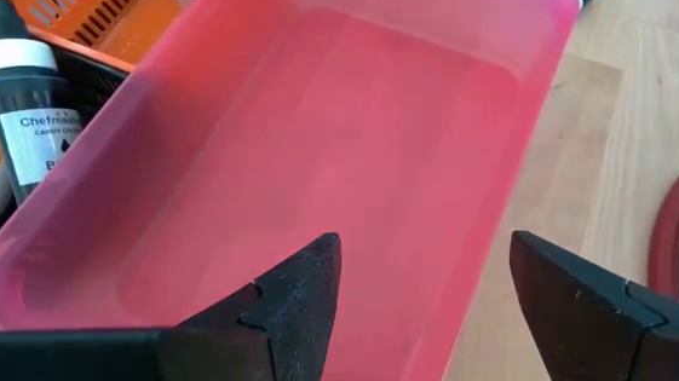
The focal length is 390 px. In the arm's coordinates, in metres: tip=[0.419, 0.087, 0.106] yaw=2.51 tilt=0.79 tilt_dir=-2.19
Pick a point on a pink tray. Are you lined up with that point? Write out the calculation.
Pink tray: pixel (323, 110)
Going straight down, the gripper lands at: (410, 300)
Offset right in the image: about -0.052 m
Offset up in the image: about 0.117 m
Image right, in the arm's axes = (cos(yaw), sin(yaw)) = (cos(2.51), sin(2.51)) = (-0.807, 0.590)
Image up, in the arm's axes = (-sin(yaw), cos(yaw)) = (-0.590, -0.807)
Move = offset right * image right + offset up * image up = -0.052 * (-0.807, 0.590) + 0.117 * (-0.590, -0.807) = (-0.027, -0.125) m
Target = tip + move = (0.419, 0.087) + (-0.027, -0.125) = (0.392, -0.038) m
Distance to move = sqrt((-0.027)^2 + (-0.125)^2) = 0.128 m
Lined up (within 0.02 m)? 0.128 >= 0.02, so no
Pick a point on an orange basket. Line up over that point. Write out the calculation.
Orange basket: pixel (97, 5)
Going straight down, the gripper lands at: (410, 300)
Offset right in the image: about -0.207 m
Offset up in the image: about 0.189 m
Image right, in the arm's axes = (cos(yaw), sin(yaw)) = (cos(2.51), sin(2.51)) = (-0.807, 0.590)
Image up, in the arm's axes = (-sin(yaw), cos(yaw)) = (-0.590, -0.807)
Move = offset right * image right + offset up * image up = -0.207 * (-0.807, 0.590) + 0.189 * (-0.590, -0.807) = (0.056, -0.275) m
Target = tip + move = (0.419, 0.087) + (0.056, -0.275) = (0.475, -0.188) m
Distance to move = sqrt(0.056^2 + (-0.275)^2) = 0.281 m
Lined up to begin with (within 0.02 m)? 0.281 >= 0.02, so no
